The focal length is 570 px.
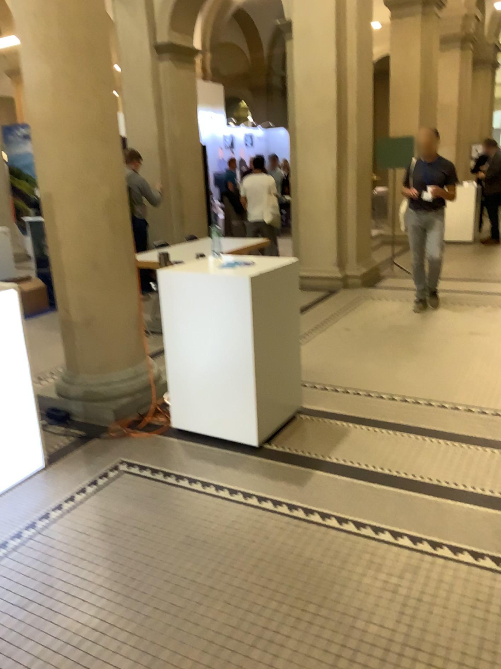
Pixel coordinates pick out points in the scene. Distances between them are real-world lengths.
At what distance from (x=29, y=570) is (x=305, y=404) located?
1.98m

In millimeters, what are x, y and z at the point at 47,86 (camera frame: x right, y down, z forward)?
(-1161, -1418, 3234)

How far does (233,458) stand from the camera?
3113mm

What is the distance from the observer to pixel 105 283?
3.61 m

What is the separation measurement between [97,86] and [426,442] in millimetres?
2793

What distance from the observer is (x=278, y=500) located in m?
2.69

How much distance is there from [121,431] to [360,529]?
167 cm

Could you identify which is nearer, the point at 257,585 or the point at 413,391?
the point at 257,585

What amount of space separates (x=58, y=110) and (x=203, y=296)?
4.59 feet

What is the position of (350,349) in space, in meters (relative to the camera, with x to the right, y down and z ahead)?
(0.84, 0.13, 4.79)

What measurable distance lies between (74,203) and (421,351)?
2900 millimetres

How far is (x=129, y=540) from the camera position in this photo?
2450 mm

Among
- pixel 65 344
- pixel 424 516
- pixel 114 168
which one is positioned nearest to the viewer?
pixel 424 516

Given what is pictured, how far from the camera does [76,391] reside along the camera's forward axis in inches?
147

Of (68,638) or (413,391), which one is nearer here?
(68,638)

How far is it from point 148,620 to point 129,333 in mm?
2113

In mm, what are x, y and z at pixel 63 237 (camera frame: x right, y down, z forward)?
(-1148, -593, 3475)

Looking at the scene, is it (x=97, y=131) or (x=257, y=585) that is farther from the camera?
(x=97, y=131)

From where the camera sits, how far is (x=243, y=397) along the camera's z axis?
3125 millimetres

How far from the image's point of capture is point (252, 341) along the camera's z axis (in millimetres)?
3008

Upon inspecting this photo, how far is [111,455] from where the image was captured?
321 centimetres

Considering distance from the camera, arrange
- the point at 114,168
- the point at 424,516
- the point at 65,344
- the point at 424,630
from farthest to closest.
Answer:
1. the point at 65,344
2. the point at 114,168
3. the point at 424,516
4. the point at 424,630

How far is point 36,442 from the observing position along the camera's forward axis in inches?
120
